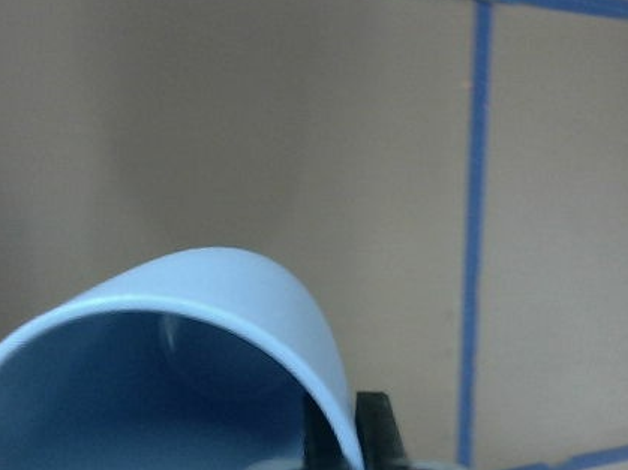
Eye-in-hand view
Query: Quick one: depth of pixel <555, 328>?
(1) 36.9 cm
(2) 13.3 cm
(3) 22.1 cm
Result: (1)
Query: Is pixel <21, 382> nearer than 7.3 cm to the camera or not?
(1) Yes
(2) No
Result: (2)
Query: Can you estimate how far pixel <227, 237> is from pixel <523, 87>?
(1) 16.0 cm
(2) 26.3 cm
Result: (1)
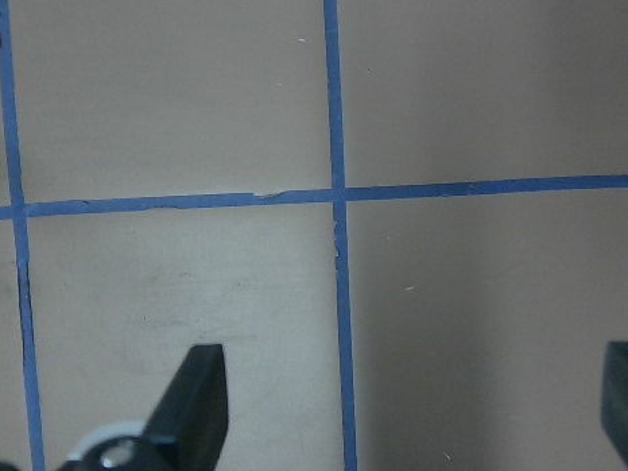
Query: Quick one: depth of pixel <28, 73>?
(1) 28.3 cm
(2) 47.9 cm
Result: (2)
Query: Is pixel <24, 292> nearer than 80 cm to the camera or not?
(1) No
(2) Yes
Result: (2)
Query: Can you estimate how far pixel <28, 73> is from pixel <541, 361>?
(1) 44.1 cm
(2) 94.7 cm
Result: (1)
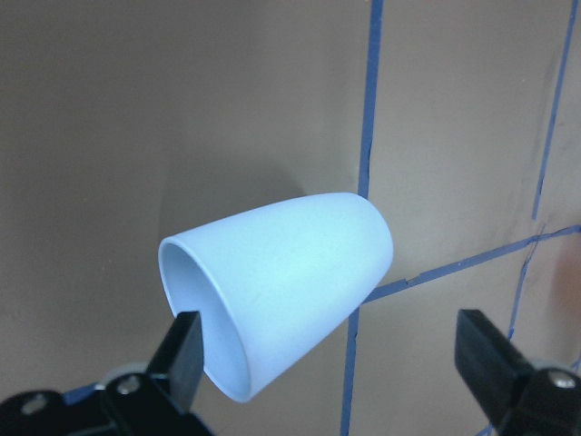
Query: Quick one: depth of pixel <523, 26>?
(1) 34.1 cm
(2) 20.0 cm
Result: (1)
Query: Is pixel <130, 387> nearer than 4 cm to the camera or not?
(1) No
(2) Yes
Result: (1)
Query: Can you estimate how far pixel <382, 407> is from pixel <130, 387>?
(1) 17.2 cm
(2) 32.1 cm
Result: (2)
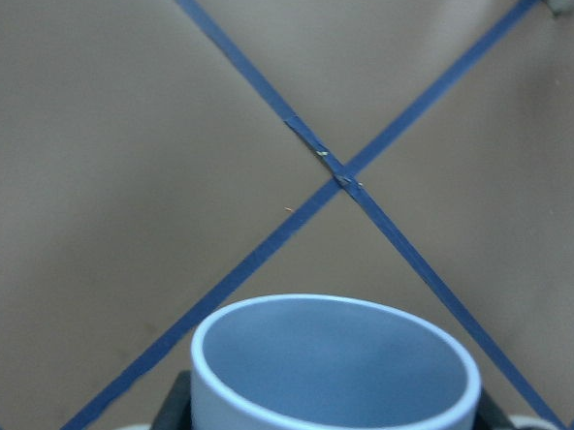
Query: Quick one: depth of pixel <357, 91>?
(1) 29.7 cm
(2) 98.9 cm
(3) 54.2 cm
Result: (1)
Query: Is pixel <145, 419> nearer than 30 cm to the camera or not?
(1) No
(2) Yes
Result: (2)
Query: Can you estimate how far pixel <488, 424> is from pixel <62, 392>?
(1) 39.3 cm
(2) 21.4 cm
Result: (2)
